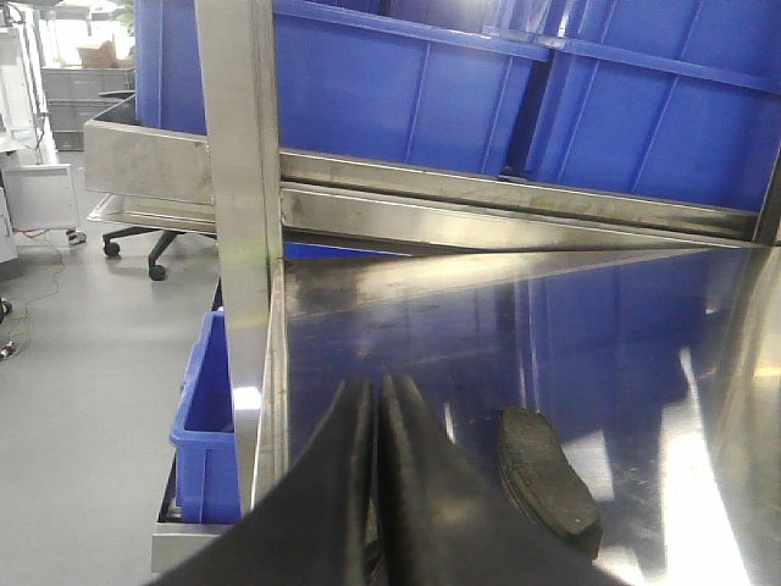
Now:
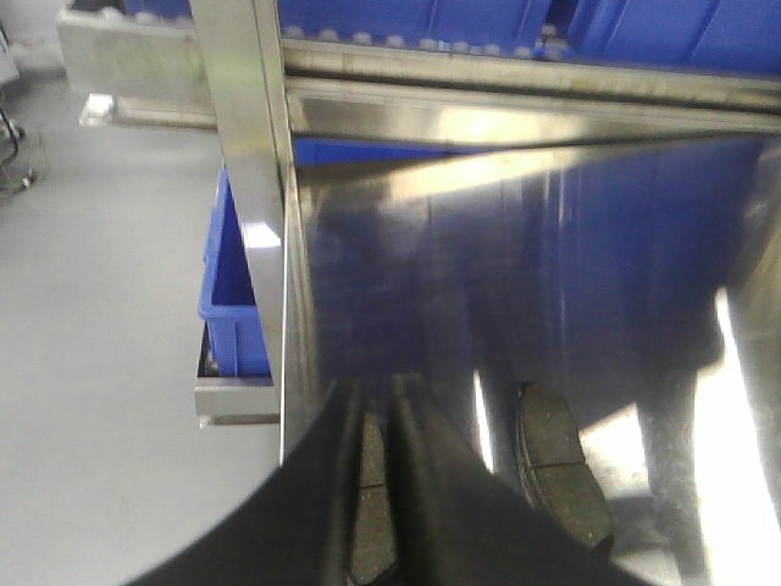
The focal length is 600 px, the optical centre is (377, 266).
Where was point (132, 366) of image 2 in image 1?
[83, 539]
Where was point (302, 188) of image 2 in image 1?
[288, 273]
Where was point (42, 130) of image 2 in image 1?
[29, 305]
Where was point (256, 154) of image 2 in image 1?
[249, 246]
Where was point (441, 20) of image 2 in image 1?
[415, 155]
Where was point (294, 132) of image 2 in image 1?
[285, 227]
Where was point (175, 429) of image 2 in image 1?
out of view
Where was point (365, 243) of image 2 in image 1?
[347, 310]
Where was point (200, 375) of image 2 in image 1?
[161, 521]
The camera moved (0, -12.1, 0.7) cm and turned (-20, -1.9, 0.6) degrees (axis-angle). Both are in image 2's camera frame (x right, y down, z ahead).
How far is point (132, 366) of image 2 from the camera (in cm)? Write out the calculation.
In image 1: (83, 539)
Lens distortion: small
Corrected for the turn = (83, 539) rotated by (20, 1.9, -0.6) degrees = (133, 313)
Disparity in y = 313 - 366 = -53 px
Pixels from centre = 313 - 266 = 47 px
Depth = (focal length × move down - pixels from centre × move ahead) / disparity = (600 × (-12.1) - 47 × 0.7) / (-53) = (-7260 - 32.9) / (-53) = -7292.9 / (-53) = 137.6 cm
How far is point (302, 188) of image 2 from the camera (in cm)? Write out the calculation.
In image 1: (288, 273)
Lens distortion: small
Corrected for the turn = (288, 273) rotated by (20, 1.9, -0.6) degrees = (303, 57)
Disparity in y = 57 - 188 = -131 px
Pixels from centre = 57 - 266 = -209 px
Depth = (focal length × move down - pixels from centre × move ahead) / disparity = (600 × (-12.1) - (-209) × 0.7) / (-131) = (-7260 - (-146.3)) / (-131) = -7113.7 / (-131) = 54.3 cm
